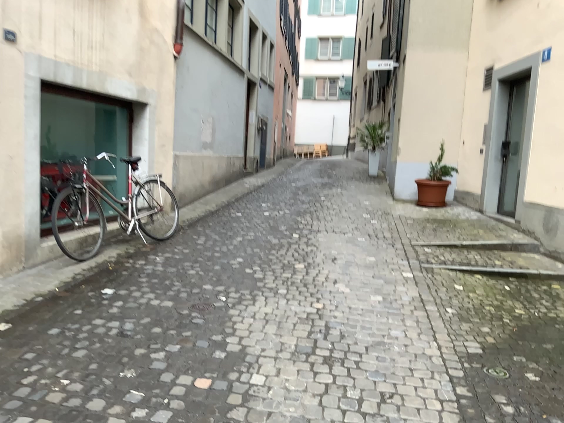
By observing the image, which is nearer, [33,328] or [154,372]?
[154,372]

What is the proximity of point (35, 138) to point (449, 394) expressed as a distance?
11.8 feet

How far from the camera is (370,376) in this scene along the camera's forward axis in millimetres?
2605

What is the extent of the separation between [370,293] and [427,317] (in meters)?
0.55

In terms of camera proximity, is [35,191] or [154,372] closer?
[154,372]

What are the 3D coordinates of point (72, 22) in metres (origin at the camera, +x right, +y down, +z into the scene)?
(-1.87, -1.73, 4.28)

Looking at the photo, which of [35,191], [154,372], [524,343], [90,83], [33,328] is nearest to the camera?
[154,372]

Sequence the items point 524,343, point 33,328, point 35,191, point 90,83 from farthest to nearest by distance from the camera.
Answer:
point 90,83 > point 35,191 > point 524,343 > point 33,328

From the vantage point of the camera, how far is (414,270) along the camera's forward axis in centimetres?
458

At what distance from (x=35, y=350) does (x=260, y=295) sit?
1.64 meters

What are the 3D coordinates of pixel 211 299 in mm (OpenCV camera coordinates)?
(-505, 674, 3598)

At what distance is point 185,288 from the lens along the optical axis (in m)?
3.80

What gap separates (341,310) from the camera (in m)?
3.51

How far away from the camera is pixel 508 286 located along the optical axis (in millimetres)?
4375

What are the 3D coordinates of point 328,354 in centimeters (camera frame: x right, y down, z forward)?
(31, 86, 283)

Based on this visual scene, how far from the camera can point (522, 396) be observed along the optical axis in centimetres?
249

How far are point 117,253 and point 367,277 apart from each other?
245 centimetres

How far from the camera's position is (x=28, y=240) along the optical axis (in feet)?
12.9

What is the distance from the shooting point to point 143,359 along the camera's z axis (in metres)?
2.67

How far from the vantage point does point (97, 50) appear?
4664 millimetres

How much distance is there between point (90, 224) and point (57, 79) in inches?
53.1

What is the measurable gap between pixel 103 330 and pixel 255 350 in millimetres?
989
